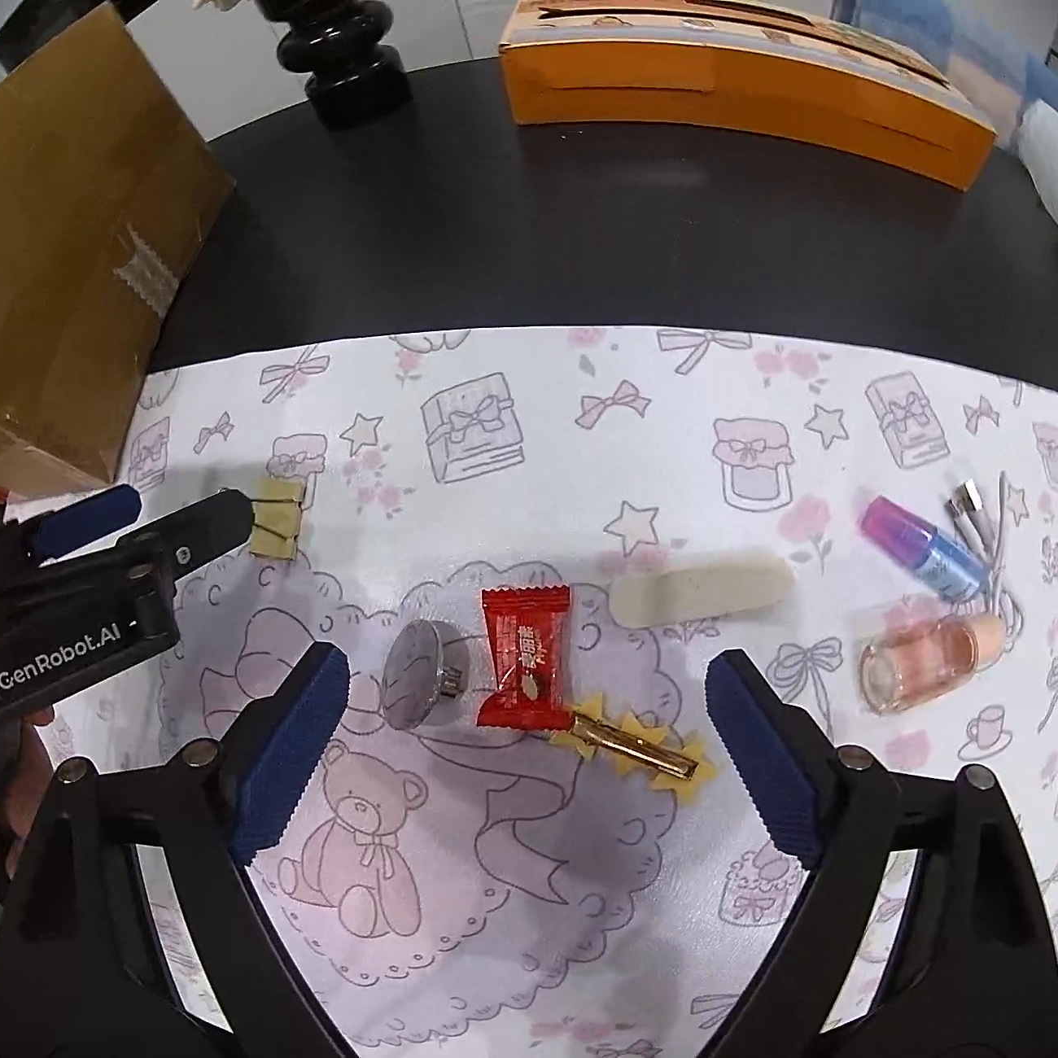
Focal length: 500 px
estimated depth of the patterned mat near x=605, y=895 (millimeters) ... 136
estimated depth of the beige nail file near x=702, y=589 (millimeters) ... 155
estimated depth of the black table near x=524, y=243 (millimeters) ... 217
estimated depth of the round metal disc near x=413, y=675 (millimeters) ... 160
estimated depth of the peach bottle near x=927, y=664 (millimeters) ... 126
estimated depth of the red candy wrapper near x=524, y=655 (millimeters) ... 152
